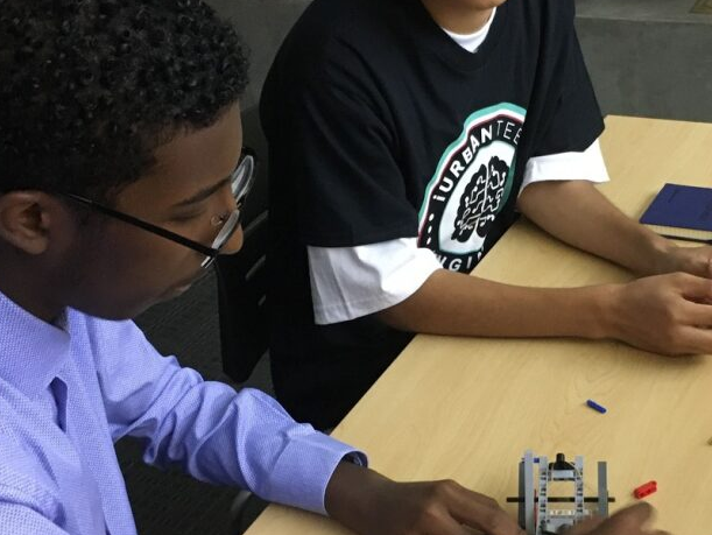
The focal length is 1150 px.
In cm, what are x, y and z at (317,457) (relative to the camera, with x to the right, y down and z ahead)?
(-4, 19, 113)

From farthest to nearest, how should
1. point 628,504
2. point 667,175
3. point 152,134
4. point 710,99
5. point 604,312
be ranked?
point 710,99, point 667,175, point 604,312, point 628,504, point 152,134

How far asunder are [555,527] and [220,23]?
53 centimetres

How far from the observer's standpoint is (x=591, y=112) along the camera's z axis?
5.69ft

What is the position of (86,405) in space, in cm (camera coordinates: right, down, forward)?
(-23, 12, 104)

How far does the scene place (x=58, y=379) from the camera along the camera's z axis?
965 millimetres

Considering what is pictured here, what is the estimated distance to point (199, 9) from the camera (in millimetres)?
874

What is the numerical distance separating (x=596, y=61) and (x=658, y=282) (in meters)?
2.15

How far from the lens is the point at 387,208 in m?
1.40

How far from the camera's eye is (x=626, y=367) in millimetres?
1288

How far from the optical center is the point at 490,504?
3.41 feet

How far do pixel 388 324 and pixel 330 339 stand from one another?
0.18m

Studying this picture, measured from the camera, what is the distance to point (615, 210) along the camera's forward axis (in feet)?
5.19

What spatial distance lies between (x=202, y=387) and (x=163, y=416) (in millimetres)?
56

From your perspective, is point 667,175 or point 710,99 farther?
point 710,99

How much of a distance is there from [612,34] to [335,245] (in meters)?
2.12

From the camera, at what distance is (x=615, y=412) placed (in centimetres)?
121

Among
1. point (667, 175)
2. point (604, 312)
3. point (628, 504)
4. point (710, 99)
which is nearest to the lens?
point (628, 504)

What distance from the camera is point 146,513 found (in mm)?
2296

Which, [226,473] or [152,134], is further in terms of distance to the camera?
[226,473]

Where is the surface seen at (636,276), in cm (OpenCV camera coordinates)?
(37, 1, 148)

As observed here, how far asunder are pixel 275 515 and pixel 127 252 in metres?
0.38

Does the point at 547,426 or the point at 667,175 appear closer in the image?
the point at 547,426
